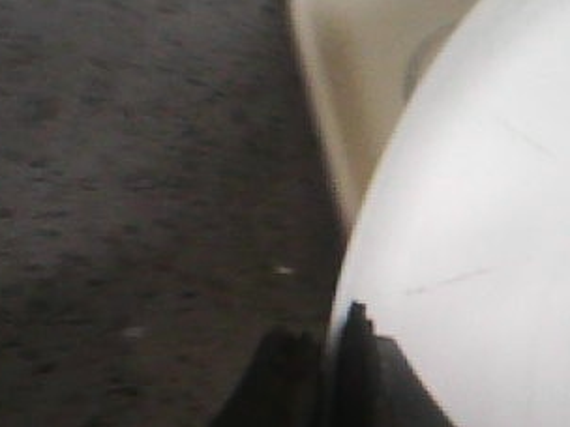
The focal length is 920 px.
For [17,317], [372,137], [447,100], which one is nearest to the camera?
[447,100]

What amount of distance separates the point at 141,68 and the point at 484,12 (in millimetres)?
89

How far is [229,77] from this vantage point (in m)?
0.210

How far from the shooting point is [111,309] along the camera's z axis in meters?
0.191

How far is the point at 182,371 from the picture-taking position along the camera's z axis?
19.3 cm

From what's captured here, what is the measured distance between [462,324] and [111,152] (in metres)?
0.089

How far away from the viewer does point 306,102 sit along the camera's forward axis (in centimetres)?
21.4

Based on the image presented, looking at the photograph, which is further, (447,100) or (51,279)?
(51,279)

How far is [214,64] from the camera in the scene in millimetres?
210

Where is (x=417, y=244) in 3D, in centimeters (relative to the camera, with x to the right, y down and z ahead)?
(2.1, 0.5, 14.3)

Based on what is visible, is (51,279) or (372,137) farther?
(372,137)

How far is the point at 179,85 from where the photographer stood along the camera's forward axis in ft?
0.677

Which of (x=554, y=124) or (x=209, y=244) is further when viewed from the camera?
(x=209, y=244)

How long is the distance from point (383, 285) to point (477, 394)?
0.025m

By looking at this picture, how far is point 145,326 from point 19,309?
0.081 ft

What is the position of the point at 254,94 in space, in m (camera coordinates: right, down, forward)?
(-0.007, -0.027, 0.211)

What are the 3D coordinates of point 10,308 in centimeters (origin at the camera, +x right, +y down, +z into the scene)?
(-5.4, 1.9, 18.6)

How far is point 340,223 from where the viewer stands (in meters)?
0.209

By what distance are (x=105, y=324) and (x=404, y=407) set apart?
10.4cm

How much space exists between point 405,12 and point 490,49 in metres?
0.084

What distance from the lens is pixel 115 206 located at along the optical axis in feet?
0.645

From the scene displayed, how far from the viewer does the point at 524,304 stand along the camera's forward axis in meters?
0.150

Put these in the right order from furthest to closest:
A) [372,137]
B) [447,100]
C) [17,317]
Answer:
[372,137] → [17,317] → [447,100]
